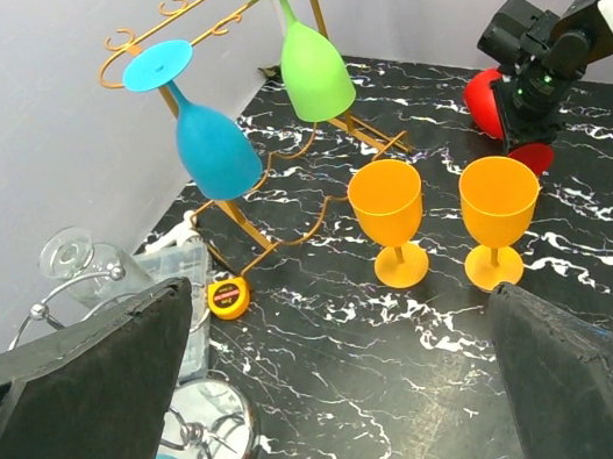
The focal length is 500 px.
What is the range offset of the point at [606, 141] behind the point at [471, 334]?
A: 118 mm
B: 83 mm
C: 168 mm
A
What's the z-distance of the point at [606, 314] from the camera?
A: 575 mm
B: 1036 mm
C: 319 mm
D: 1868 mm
A
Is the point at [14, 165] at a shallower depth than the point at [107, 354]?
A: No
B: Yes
A
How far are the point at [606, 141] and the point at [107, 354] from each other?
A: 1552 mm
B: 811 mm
B
